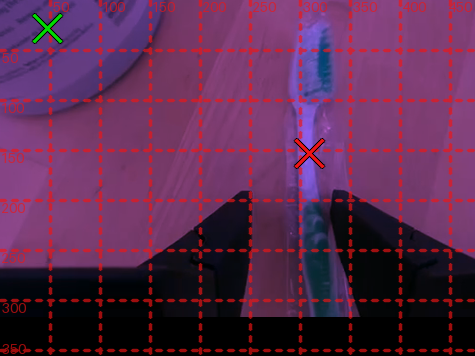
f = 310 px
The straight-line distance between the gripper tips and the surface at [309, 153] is 0.018 m.
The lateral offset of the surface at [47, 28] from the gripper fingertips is 0.072 m to the left.
